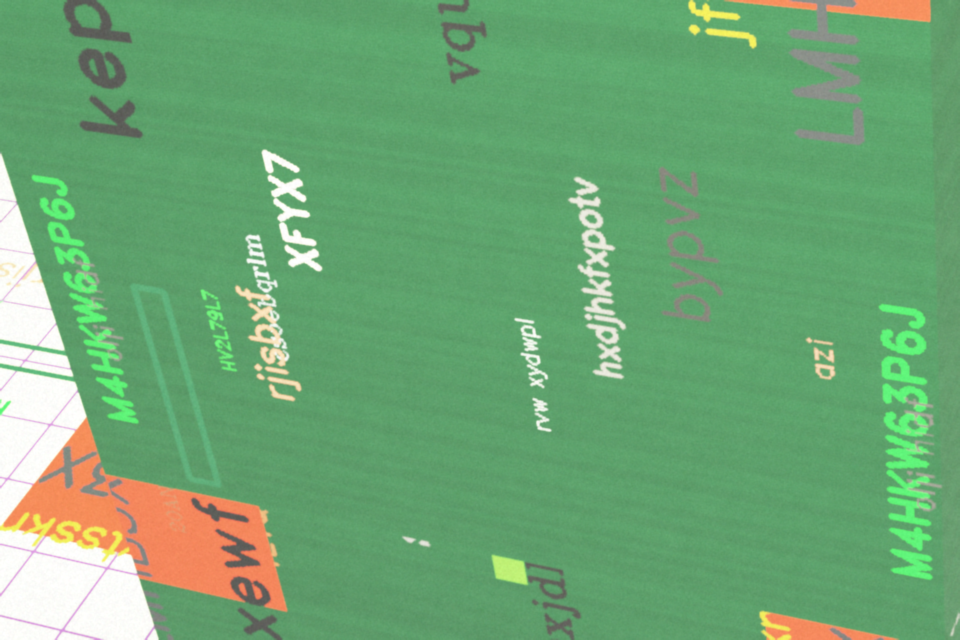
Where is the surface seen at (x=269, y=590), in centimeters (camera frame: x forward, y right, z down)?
(53.7, -4.8, 6.1)

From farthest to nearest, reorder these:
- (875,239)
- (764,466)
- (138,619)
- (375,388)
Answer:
(138,619) > (375,388) > (764,466) > (875,239)

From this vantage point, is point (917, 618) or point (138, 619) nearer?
point (917, 618)

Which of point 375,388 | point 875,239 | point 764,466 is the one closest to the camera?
point 875,239

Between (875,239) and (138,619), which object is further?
(138,619)

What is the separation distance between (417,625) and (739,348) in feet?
0.416

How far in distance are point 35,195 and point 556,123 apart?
0.410 feet

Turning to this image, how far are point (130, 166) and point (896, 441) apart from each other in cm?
15.8

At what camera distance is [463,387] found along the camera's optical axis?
18.41 inches

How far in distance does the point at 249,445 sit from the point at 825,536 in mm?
128

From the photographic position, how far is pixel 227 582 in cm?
54.2

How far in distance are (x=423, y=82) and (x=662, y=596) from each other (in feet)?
0.413

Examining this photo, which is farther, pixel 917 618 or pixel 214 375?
pixel 214 375

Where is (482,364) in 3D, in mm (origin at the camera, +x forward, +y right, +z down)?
(461, 0, 9)

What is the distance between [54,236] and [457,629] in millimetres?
122

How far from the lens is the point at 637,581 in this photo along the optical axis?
0.483m

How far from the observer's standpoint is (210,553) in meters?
0.537

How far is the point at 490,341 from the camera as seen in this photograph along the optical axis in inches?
17.96

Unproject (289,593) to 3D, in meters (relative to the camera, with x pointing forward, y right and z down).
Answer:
(0.535, -0.043, 0.062)

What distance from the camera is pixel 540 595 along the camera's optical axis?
1.637 ft

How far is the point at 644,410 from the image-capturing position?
1.480 ft

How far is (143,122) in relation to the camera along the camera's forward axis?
0.457 m

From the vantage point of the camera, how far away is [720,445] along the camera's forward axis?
0.449m
